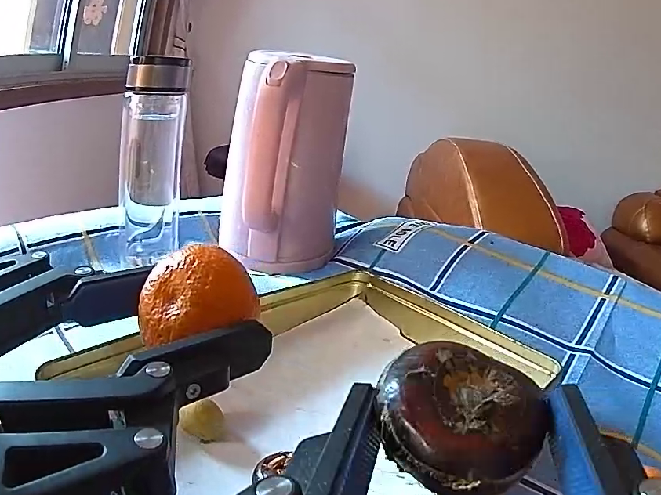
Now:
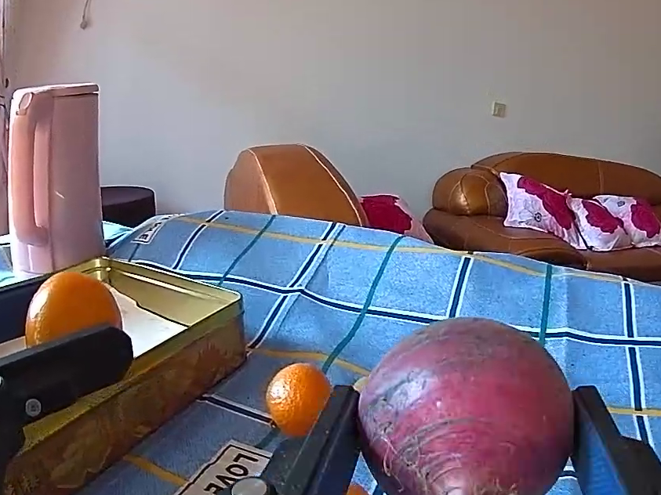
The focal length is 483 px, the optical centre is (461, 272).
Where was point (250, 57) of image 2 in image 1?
[450, 44]
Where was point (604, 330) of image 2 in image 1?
out of view
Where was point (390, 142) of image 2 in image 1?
[580, 153]
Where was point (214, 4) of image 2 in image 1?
out of view
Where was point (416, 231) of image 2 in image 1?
[599, 252]
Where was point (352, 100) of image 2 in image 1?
[548, 105]
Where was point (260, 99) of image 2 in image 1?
[456, 87]
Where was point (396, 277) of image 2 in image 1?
out of view
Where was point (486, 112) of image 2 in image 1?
out of view
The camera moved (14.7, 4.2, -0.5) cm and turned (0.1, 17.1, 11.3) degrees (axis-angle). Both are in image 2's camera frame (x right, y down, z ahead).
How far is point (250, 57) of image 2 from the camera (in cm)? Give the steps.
In image 1: (450, 44)
Lens distortion: too large to triangulate
Depth ≈ 218.3 cm
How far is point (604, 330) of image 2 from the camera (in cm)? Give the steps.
In image 1: out of view, so can't triangulate
Depth ≈ 39.9 cm
